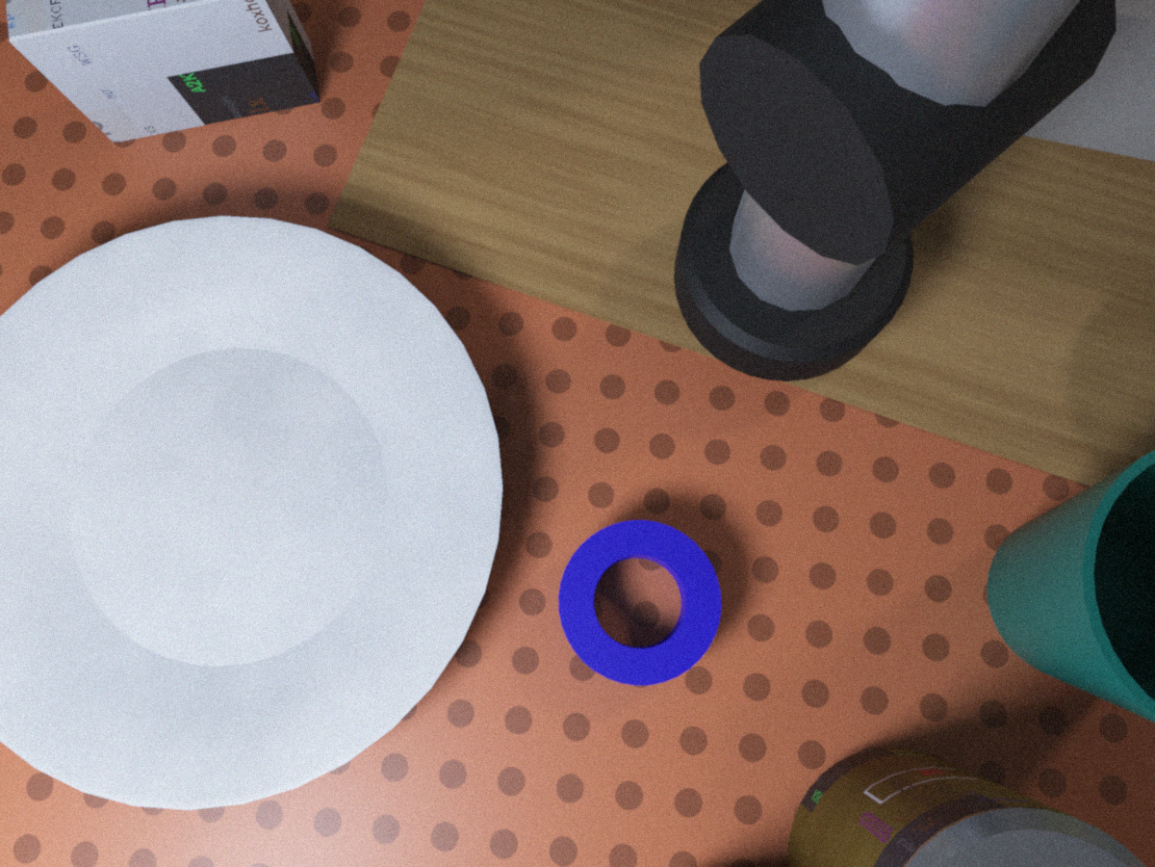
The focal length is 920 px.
foreground pick, the plate seen at <231, 511> vs pixel <784, 226>: pixel <784, 226>
estimated depth of pixel <84, 32> (millimeters): 312
Euclidean the plate seen at <231, 511>–pixel <186, 81> (millimeters): 162
pixel <468, 733> / pixel <784, 226> distance (millimeters): 206
sensor-to-pixel <147, 482> distance (millimeters): 346
pixel <1095, 714> distance to camera (millimeters): 327
further back: pixel <1080, 643> or pixel <186, 81>: pixel <186, 81>
